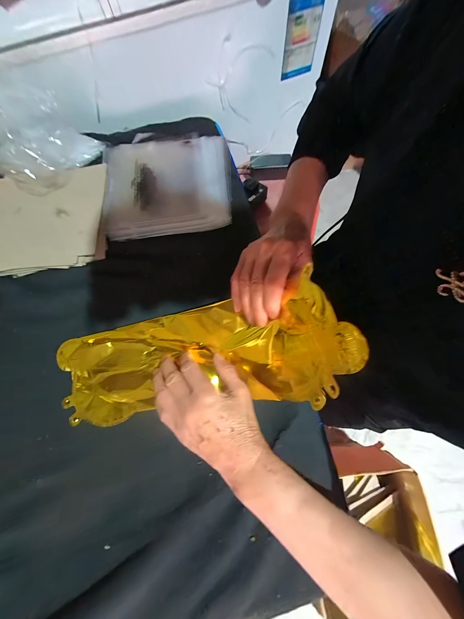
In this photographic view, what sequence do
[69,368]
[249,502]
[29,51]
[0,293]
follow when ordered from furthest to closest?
[29,51]
[0,293]
[69,368]
[249,502]

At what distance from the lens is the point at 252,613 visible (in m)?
0.227

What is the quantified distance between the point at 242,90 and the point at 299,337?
0.750m

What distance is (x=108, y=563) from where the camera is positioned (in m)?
0.247

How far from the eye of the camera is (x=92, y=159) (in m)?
0.440

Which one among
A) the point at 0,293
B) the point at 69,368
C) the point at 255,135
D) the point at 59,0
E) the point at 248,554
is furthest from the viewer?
the point at 255,135

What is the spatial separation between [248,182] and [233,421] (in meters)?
0.657

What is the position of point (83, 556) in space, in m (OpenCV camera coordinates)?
(-0.166, 0.277, 0.249)

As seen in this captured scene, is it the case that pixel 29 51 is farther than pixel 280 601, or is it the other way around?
pixel 29 51

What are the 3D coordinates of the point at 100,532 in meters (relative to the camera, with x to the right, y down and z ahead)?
(-0.153, 0.260, 0.259)

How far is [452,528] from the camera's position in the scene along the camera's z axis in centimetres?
72.8

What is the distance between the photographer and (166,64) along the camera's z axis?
1.920 feet

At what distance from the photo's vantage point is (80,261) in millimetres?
368

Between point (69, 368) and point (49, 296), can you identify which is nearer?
point (69, 368)

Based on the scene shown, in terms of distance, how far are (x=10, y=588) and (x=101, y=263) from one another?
40.9 centimetres

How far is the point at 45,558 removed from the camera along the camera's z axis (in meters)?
0.250

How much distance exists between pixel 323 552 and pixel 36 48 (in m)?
0.910

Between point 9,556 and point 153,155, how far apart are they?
621 millimetres

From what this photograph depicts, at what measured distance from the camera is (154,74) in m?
0.604

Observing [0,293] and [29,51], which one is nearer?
[0,293]

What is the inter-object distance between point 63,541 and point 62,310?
0.303m

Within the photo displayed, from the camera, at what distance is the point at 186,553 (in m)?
0.252

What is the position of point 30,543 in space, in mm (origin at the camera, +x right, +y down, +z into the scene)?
(-232, 269, 255)
